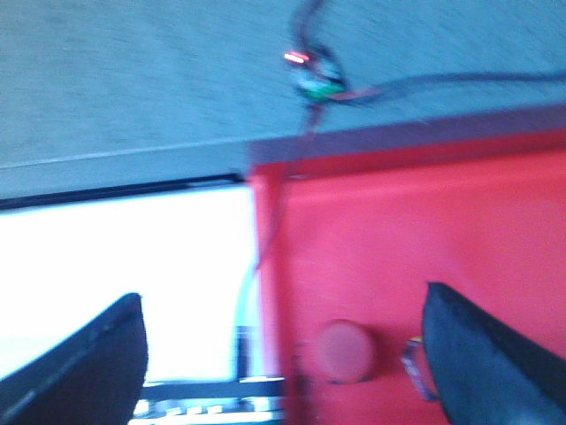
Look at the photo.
Operator: Range to the spot at pixel (80, 378) in cm?
Robot: About 8.2 centimeters.
Operator: checking depth order, the spot at pixel (45, 212) or the spot at pixel (564, 303) nearer the camera?
Robot: The spot at pixel (564, 303) is closer to the camera.
Operator: depth from camera for the spot at pixel (47, 57)
(in cm)
Robot: Close to 37.8 centimeters.
